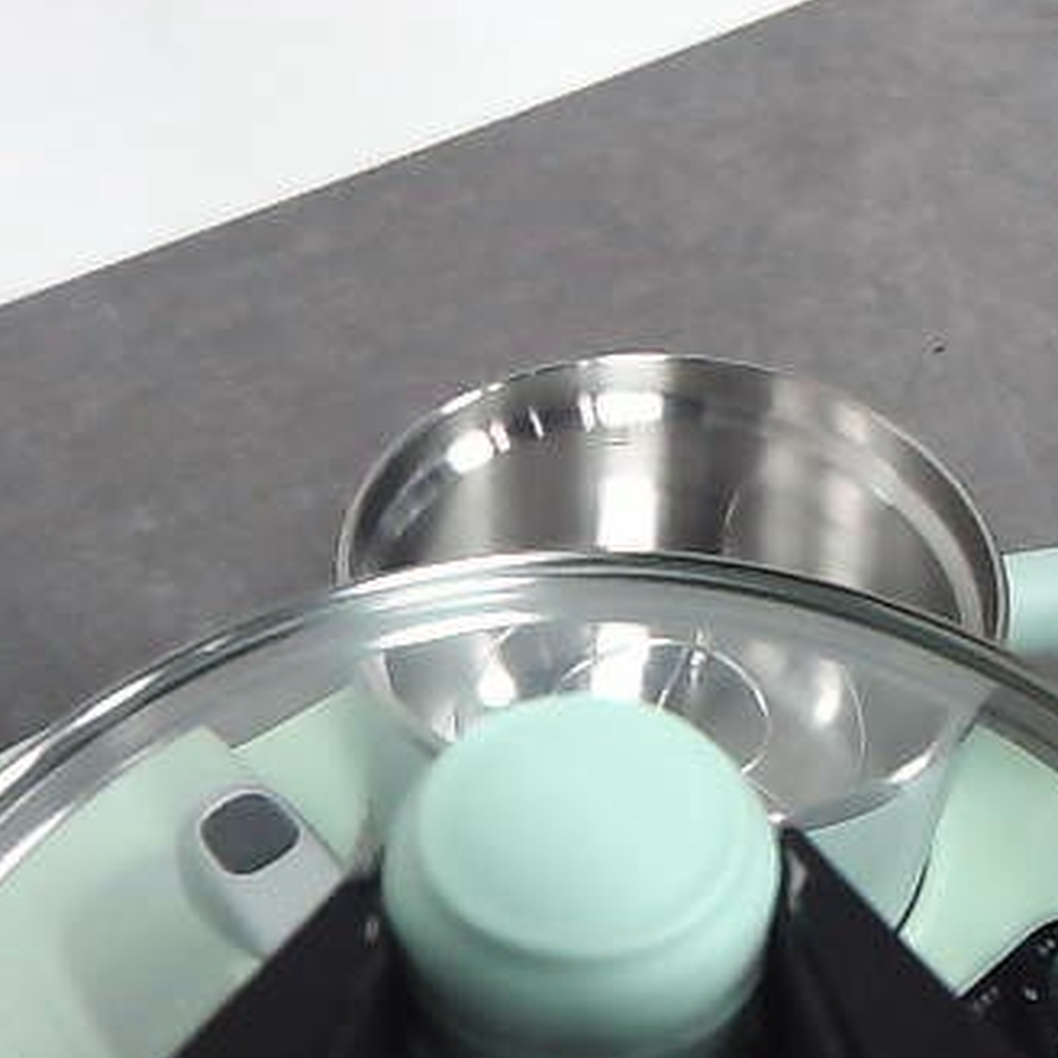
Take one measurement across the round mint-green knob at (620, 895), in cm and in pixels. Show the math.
Physical size ≈ 2.8 cm
Edge pixels: (385, 844), (766, 928)
Size in the image = √((766 - 385)² + (928 - 844)²) = 390 px
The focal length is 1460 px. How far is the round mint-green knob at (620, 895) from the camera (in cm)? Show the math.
Distance = focal length × physical size / size in the image = 1460 × 2.8 / 390 = 10.5 cm
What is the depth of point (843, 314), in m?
0.66
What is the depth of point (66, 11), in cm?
60.4
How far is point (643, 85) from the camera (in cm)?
81.9
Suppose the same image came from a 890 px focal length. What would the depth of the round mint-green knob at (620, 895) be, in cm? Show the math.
Distance = focal length × physical size / size in the image = 890 × 2.8 / 390 = 6.4 cm
